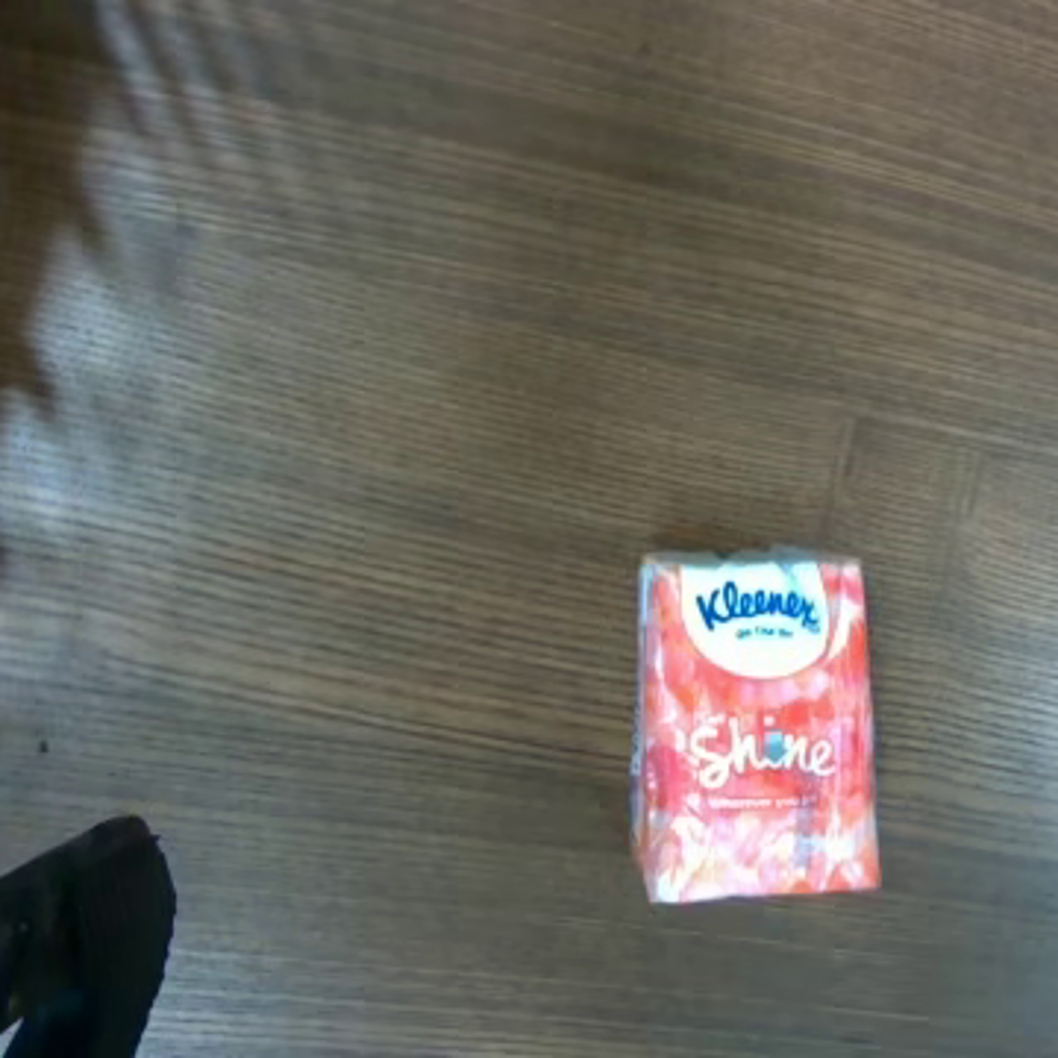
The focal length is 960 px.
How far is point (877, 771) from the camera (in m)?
0.25
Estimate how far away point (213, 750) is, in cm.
21.5
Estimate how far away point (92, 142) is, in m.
0.21
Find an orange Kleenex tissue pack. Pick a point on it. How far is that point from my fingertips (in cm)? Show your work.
Where the fingertips would meet: at (638, 869), depth: about 9.5 cm
Orange Kleenex tissue pack: at (753, 730), depth: about 20.6 cm
Forward = object depth - fingertip depth = 20.6 - 9.5 = 11.1 cm
Right of the fingertips: about 2.4 cm
Down from the fingertips: about 0.9 cm
Total distance = sqrt(forward^2 + right^2 + down^2) = sqrt(11.1^2 + 2.4^2 + 0.9^2) = 11.4 cm
